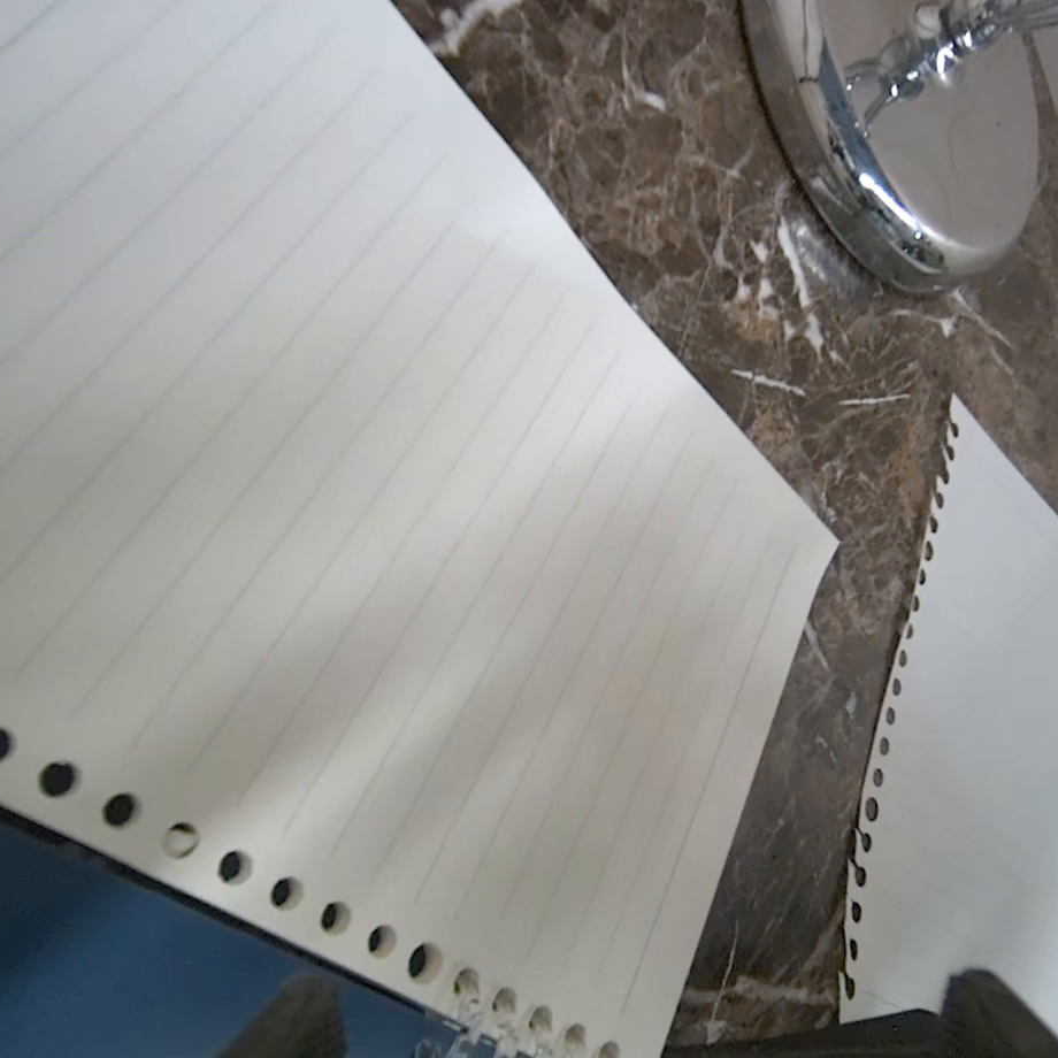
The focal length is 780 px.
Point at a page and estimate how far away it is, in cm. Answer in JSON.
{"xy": [133, 419], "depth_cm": 13.0}
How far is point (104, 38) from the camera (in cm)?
13.3
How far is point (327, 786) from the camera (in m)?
0.143
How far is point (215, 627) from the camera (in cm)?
13.4
